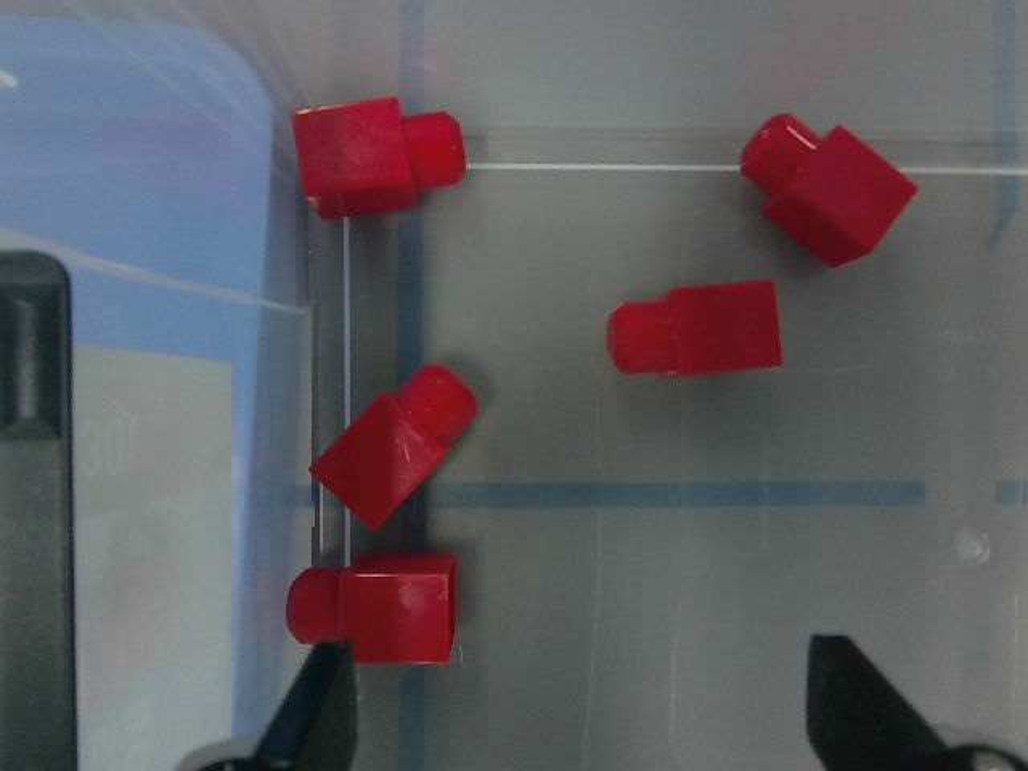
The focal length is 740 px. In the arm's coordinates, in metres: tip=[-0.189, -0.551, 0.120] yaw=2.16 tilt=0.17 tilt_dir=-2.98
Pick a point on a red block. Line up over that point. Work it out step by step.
Red block: pixel (837, 193)
Where the gripper would land: (530, 551)
Offset right in the image ≈ 0.109 m
Offset up in the image ≈ 0.128 m
Image right, in the arm's axes = (cos(yaw), sin(yaw)) = (cos(2.16), sin(2.16)) = (-0.556, 0.831)
Image up, in the arm's axes = (-sin(yaw), cos(yaw)) = (-0.831, -0.556)
Move = offset right × image right + offset up × image up = 0.109 × (-0.556, 0.831) + 0.128 × (-0.831, -0.556) = (-0.167, 0.019) m
Target = tip + move = (-0.189, -0.551) + (-0.167, 0.019) = (-0.356, -0.532) m
Distance to move = √((-0.167)² + 0.019²) = 0.168 m
Lined up before moving (within 0.02 m)? 0.168 ≥ 0.02, so no
